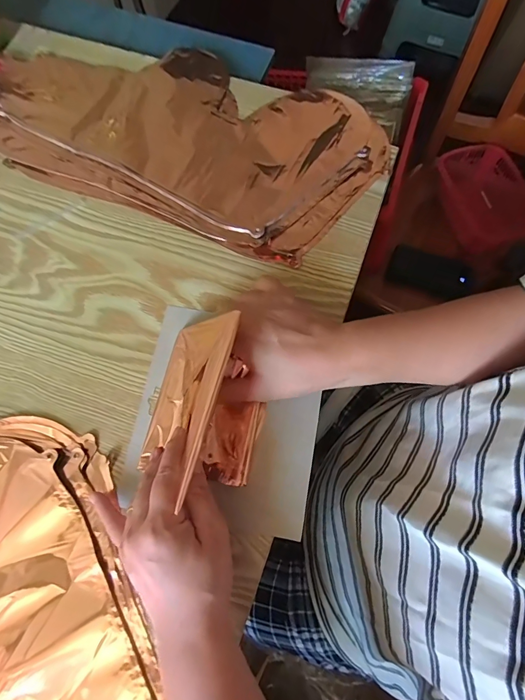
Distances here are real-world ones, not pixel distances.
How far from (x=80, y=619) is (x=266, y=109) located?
549mm

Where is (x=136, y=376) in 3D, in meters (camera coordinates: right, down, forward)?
(-0.120, 0.027, 0.359)

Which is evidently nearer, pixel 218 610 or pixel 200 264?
pixel 218 610

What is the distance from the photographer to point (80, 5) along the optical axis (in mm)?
553

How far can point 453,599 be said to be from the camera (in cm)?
21.4

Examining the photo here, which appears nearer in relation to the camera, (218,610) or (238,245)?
(218,610)

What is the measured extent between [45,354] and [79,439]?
9.5 centimetres

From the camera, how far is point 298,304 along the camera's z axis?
32.3 centimetres

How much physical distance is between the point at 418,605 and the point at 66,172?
536 mm

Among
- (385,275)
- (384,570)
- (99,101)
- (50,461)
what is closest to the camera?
(384,570)

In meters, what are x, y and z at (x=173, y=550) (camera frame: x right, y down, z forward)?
(-0.057, 0.130, 0.234)

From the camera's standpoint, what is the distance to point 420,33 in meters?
1.545

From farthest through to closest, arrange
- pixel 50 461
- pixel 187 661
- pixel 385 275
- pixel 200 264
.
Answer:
pixel 385 275
pixel 200 264
pixel 50 461
pixel 187 661

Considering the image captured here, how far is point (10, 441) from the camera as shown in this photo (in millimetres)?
339

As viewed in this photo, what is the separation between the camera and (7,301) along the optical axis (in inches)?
15.45

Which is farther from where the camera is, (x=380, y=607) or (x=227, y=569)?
(x=380, y=607)

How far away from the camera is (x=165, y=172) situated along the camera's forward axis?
431mm

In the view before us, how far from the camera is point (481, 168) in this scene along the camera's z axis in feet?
2.750

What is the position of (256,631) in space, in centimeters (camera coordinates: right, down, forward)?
(-0.8, 37.2, 46.7)

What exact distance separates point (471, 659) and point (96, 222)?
48.3 cm

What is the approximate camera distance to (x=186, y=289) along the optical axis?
0.387 metres

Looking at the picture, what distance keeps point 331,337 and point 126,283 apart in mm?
222

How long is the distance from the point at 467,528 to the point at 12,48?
72.5cm
